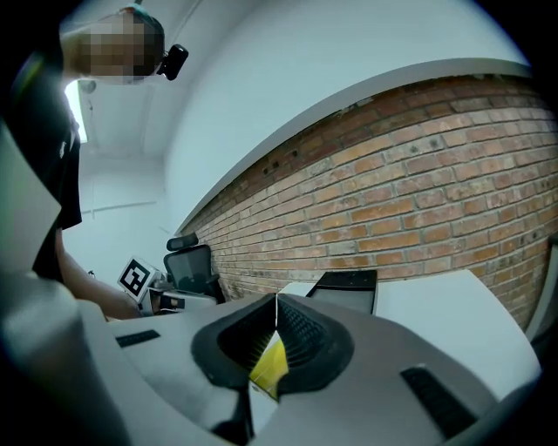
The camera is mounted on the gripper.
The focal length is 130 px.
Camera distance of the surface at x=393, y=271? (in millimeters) 386 millimeters.
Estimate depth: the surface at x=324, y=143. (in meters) 0.472 meters.
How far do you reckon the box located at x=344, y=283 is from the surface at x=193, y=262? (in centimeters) 134.2 centimeters.
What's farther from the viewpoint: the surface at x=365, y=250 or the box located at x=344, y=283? The surface at x=365, y=250.
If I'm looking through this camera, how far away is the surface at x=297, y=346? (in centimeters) 7.2 centimeters.
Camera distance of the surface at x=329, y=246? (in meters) 0.537 meters.
